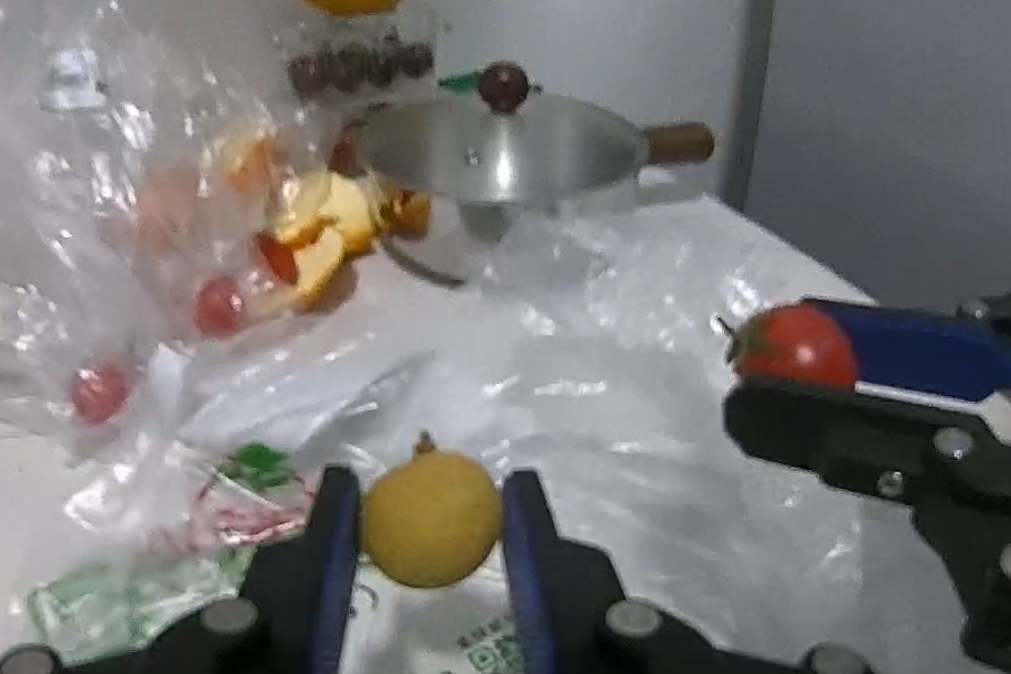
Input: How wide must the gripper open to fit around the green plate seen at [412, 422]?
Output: Not in this picture.
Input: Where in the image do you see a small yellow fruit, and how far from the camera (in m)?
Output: [430, 528], 0.108 m
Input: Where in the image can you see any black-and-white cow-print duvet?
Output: Not in this picture.
